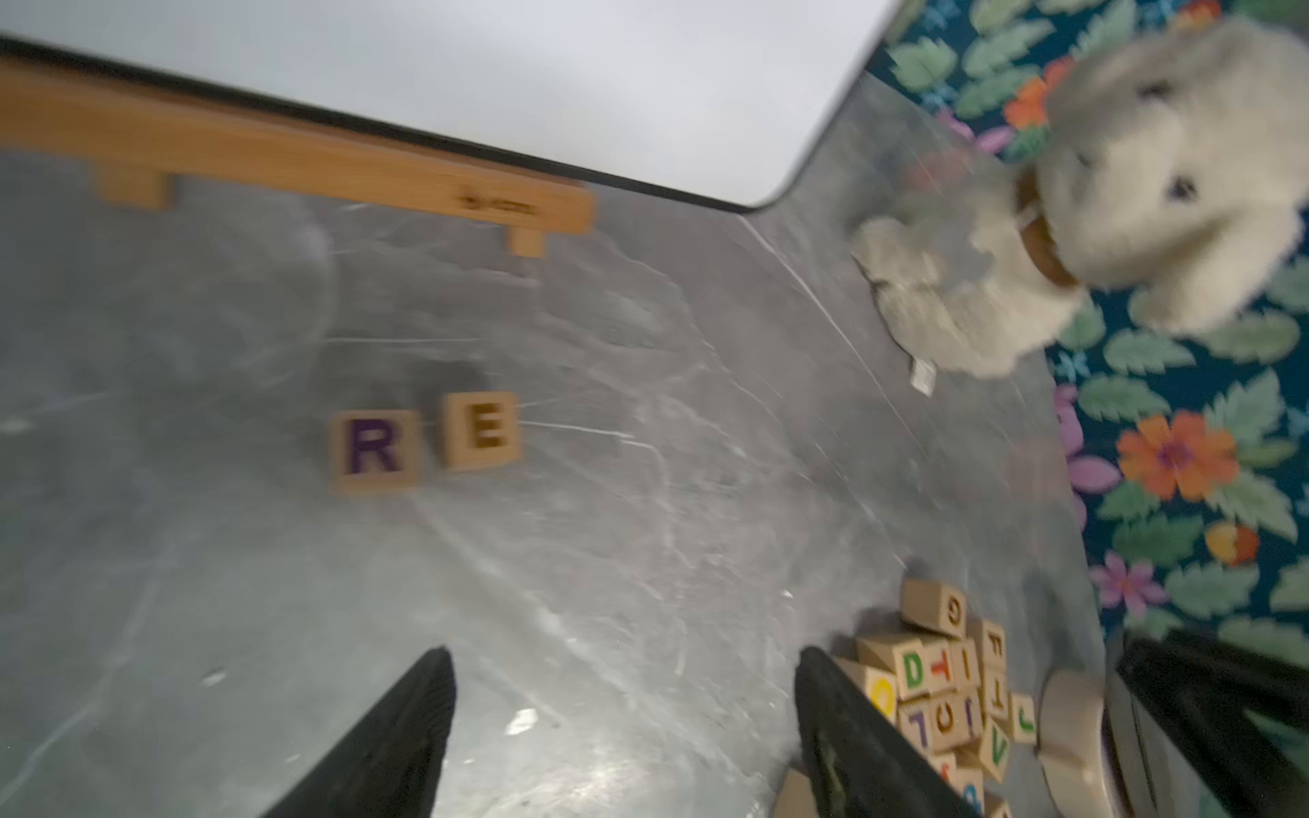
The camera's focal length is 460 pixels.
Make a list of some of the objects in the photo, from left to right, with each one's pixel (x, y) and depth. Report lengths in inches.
wooden stand: [136, 135]; 5.6 in
wooden letter block: [373, 451]; 7.0 in
wooden letter block: [482, 430]; 7.8 in
white board: [723, 101]; 8.5 in
wooden letter block: [901, 655]; 11.5 in
wooden letter block: [936, 655]; 12.2 in
wooden letter block: [938, 607]; 12.7 in
wooden letter block: [948, 725]; 11.9 in
wooden letter block: [966, 667]; 12.7 in
wooden letter block: [990, 637]; 13.6 in
wooden letter block: [992, 754]; 12.6 in
wooden letter block: [995, 691]; 13.2 in
wooden letter block: [1022, 727]; 13.4 in

